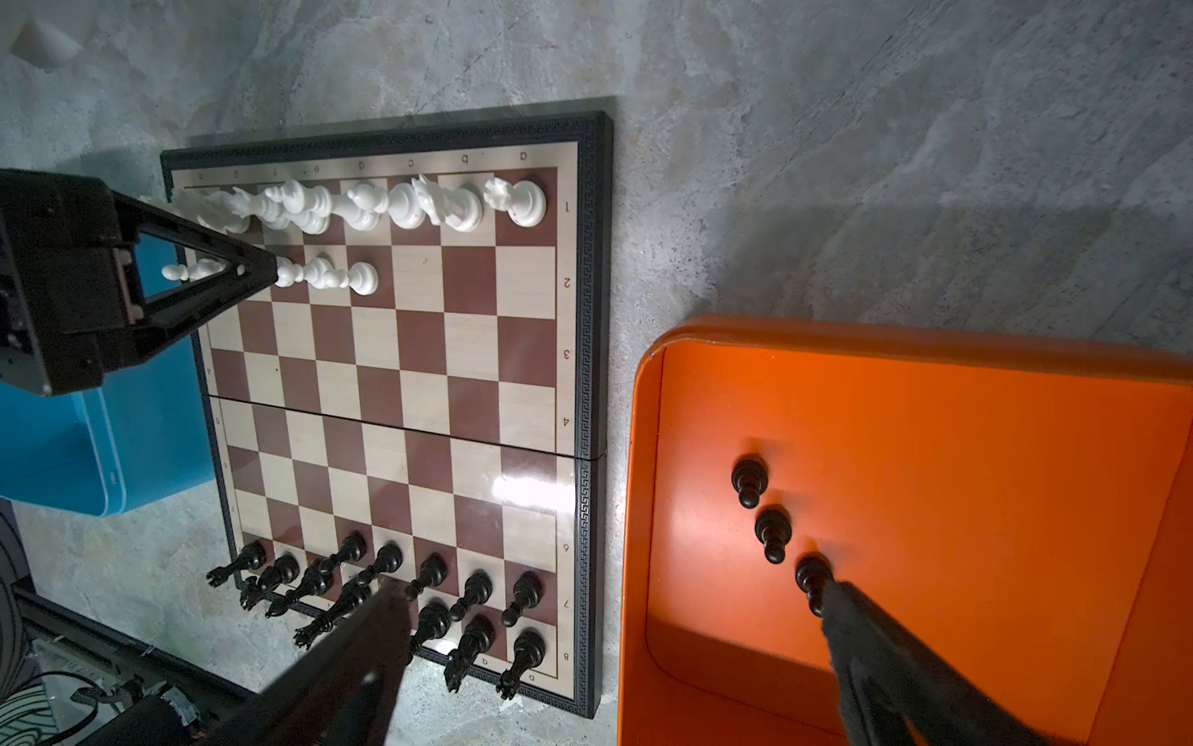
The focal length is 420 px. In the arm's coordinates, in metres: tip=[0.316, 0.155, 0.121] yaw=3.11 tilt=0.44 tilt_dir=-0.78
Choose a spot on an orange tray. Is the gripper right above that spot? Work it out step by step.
Orange tray: at (905, 420)
Spot straight below the gripper: (685, 441)
Offset right in the image ≈ 0.087 m
Offset up in the image ≈ 0.018 m
Image right, in the arm's axes = (cos(yaw), sin(yaw)) = (cos(3.11), sin(3.11)) = (-1.000, 0.032)
Image up, in the arm's axes = (-sin(yaw), cos(yaw)) = (-0.032, -1.000)
Move = offset right × image right + offset up × image up = 0.087 × (-1.000, 0.032) + 0.018 × (-0.032, -1.000) = (-0.088, -0.015) m
New position = tip + move = (0.316, 0.155) + (-0.088, -0.015) = (0.228, 0.140) m
Length of the move = √((-0.088)² + (-0.015)²) = 0.089 m
Lined up (within 0.02 m)? 0.089 ≥ 0.02, so no
